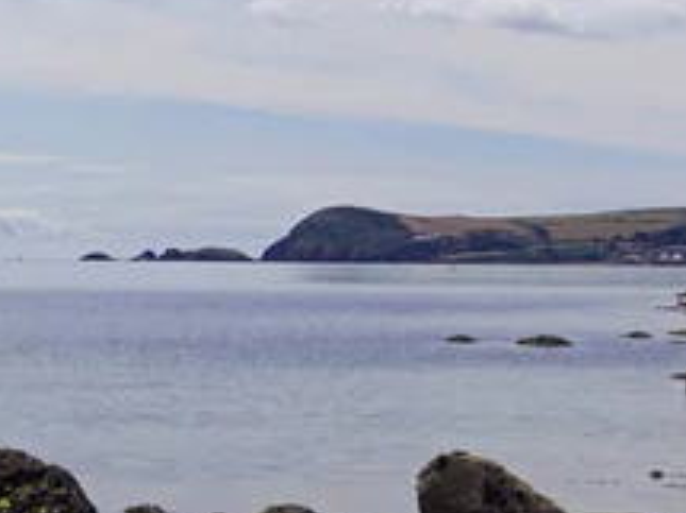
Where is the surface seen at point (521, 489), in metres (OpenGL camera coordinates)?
(2.53, -3.31, -25.18)

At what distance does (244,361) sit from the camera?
76.5m

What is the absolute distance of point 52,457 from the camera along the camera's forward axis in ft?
137

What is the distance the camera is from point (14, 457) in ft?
89.4

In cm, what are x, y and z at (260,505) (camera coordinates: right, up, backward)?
(-164, -483, -3387)

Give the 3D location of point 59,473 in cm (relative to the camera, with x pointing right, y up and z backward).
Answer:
(-447, -341, -2702)

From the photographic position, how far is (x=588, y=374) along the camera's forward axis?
69227mm

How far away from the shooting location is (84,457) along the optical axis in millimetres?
41674

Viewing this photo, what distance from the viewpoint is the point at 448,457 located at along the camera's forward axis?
83.7 feet

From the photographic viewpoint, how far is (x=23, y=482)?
26647 millimetres

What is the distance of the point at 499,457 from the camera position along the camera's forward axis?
4246 centimetres

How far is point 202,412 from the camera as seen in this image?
172ft
